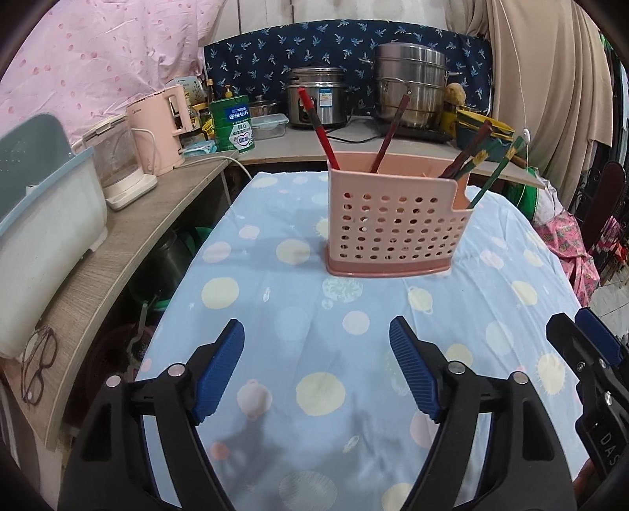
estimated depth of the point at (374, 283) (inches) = 11.8
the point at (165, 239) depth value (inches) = 20.7
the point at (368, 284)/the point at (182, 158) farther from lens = point at (182, 158)
